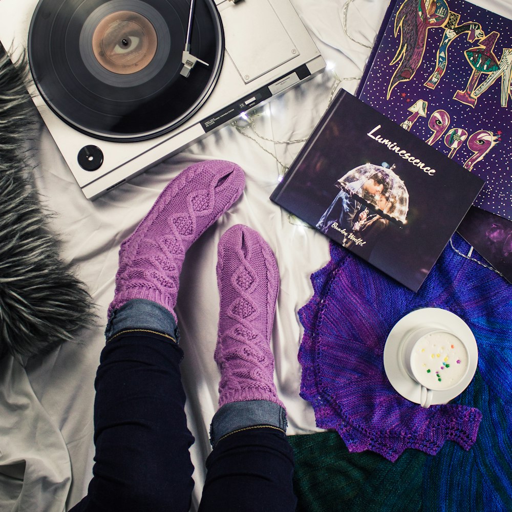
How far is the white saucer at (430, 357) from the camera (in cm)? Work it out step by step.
Opposite edges: (429, 307), (429, 407)
Real size ≈ 17.0 cm
Size in the image = 407 - 307 = 100 px
Focal length ≈ 440 px
Depth = focal length · real size / size in the image = 440 · 17.0 / 100 = 74.8 cm
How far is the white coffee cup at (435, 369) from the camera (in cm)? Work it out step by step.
Opposite edges: (428, 332), (428, 407)
Real size ≈ 11.7 cm
Size in the image = 407 - 332 = 75 px
Depth = focal length · real size / size in the image = 440 · 11.7 / 75 = 68.6 cm
